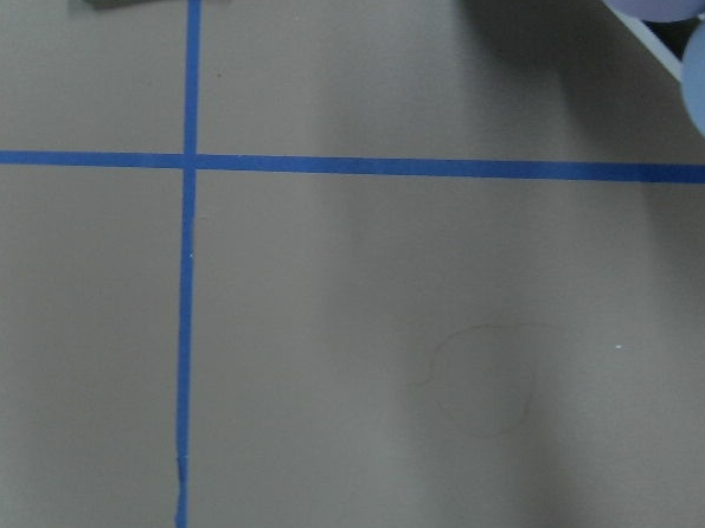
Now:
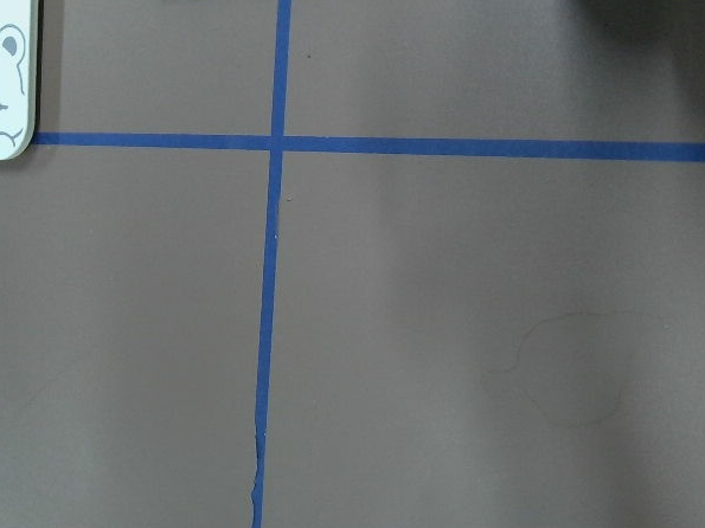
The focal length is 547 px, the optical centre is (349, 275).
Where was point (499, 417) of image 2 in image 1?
[414, 429]
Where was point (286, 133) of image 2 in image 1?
[198, 151]
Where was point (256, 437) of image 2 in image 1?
[177, 460]
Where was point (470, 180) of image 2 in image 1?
[380, 198]
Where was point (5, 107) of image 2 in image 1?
out of view
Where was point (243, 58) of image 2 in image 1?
[153, 76]
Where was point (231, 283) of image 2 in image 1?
[147, 304]
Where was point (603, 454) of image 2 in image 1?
[512, 460]
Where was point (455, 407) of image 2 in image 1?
[373, 421]
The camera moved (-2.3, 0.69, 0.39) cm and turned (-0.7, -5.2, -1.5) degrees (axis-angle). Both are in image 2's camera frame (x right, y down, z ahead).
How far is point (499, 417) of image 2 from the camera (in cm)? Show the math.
Match in image 1: (414, 429)
Lens distortion: small
With the camera's turn undone = (414, 429) rotated by (0.7, 5.2, 1.5) degrees = (461, 426)
Shift in x = 461 - 499 = -38 px
Pixels from centre = 461 - 349 = 112 px
Depth = (focal length * move right - pixels from centre * move ahead) / shift = (547 * (-2.3) - 112 * 0.39) / (-38) = (-1258.1 - 43.68) / (-38) = -1301.78 / (-38) = 34.3 cm
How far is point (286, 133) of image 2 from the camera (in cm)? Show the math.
Match in image 1: (198, 151)
Lens distortion: small
With the camera's turn undone = (198, 151) rotated by (0.7, 5.2, 1.5) degrees = (253, 143)
Shift in x = 253 - 286 = -33 px
Pixels from centre = 253 - 349 = -96 px
Depth = (focal length * move right - pixels from centre * move ahead) / shift = (547 * (-2.3) - (-96) * 0.39) / (-33) = (-1258.1 - (-37.44)) / (-33) = -1220.66 / (-33) = 37.0 cm
